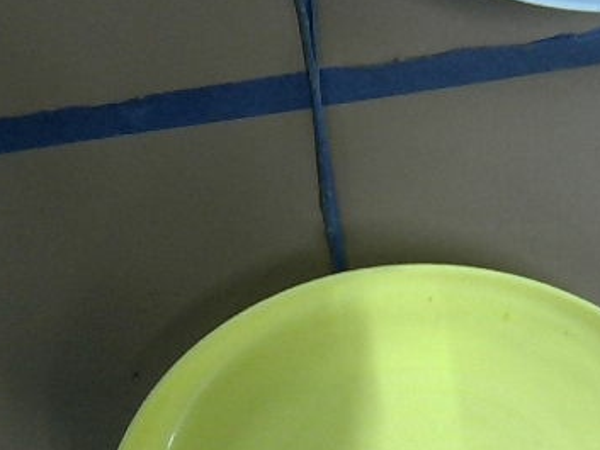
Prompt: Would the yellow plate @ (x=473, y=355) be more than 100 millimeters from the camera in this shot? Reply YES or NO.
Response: YES

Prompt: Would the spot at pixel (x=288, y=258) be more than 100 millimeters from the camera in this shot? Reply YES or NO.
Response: YES

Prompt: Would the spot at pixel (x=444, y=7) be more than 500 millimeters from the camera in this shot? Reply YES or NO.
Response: NO

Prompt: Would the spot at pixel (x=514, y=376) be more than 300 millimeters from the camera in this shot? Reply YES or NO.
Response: NO

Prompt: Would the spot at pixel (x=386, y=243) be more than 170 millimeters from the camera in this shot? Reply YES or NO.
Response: YES

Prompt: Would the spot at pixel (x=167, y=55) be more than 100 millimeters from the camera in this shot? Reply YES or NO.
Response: YES

